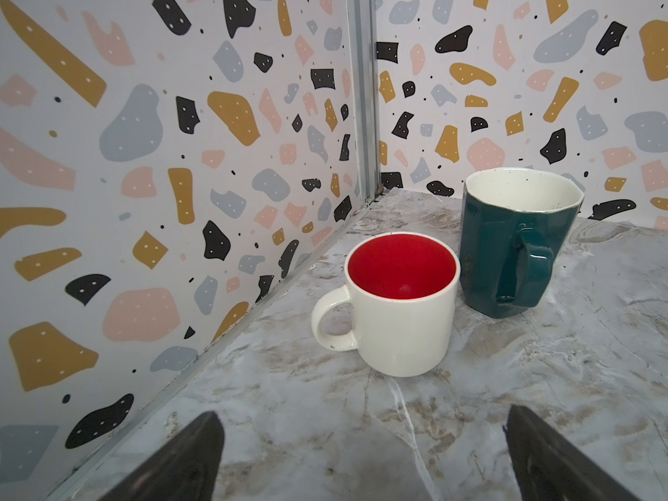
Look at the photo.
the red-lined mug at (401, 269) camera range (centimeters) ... 25
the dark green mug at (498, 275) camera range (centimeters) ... 23
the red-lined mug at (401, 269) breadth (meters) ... 0.08
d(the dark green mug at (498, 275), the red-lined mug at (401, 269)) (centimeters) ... 8
